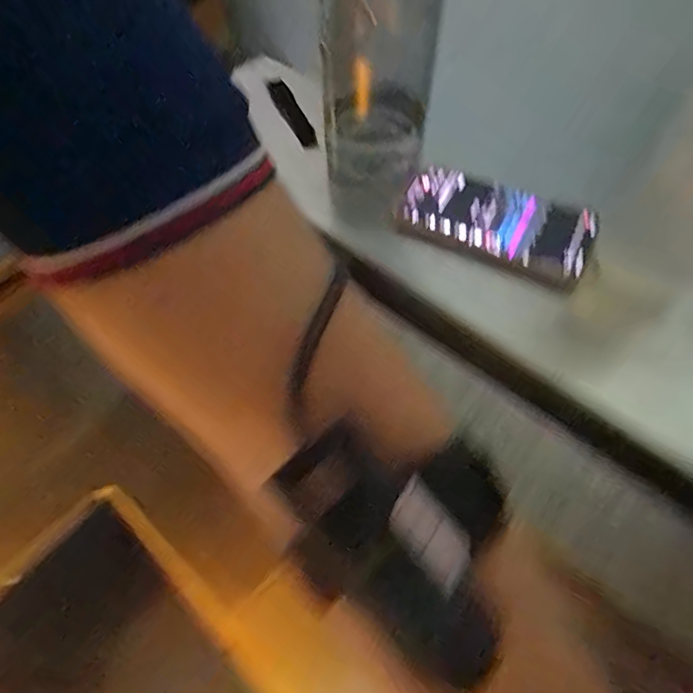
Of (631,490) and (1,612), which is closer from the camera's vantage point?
(631,490)

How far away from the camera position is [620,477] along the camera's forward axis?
1.026 feet

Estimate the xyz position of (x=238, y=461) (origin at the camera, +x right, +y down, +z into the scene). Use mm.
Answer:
(-43, 46, 185)

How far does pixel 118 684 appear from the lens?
563mm

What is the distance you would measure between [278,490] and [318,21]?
0.34 m

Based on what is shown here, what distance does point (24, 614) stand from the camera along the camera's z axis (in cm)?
56.7

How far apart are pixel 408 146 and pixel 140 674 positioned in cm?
67.8

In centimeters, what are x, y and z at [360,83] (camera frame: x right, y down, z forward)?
(1.1, -20.6, 36.5)

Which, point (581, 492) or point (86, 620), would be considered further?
point (86, 620)

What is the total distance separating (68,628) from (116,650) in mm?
64

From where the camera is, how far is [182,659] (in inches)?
23.77

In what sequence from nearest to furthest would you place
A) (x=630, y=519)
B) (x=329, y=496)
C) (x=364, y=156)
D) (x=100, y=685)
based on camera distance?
(x=329, y=496)
(x=630, y=519)
(x=364, y=156)
(x=100, y=685)

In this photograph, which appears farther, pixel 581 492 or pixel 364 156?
pixel 364 156

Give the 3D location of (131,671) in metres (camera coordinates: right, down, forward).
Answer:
(-0.265, 0.401, 0.576)

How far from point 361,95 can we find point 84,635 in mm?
688

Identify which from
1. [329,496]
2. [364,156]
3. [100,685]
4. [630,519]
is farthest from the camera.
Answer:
[100,685]

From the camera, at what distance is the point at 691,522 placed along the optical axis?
0.29 metres

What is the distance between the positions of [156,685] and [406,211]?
62.9cm

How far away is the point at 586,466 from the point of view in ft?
1.06

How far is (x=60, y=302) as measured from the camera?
6.75 inches

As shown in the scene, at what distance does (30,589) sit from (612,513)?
663 mm

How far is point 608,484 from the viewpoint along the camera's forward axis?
31.6 centimetres

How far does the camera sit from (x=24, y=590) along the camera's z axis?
22.90 inches
